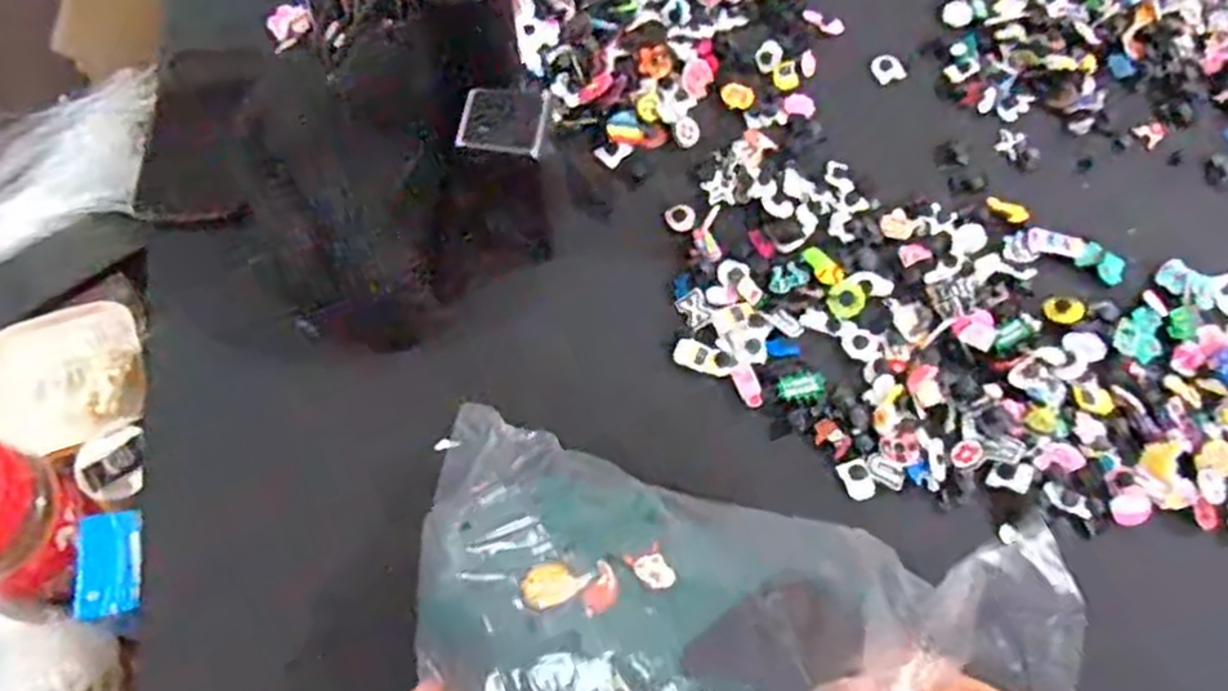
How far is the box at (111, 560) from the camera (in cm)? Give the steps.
Opposite edges: (109, 511), (105, 624)
Physical span ~ 7.1 cm
Span in pixels = sqrt((109 - 105)**2 + (624 - 511)**2) = 113 px
Focal length ~ 860 px
Depth = focal length * physical span / span in pixels = 860 * 7.1 / 113 = 54.0 cm
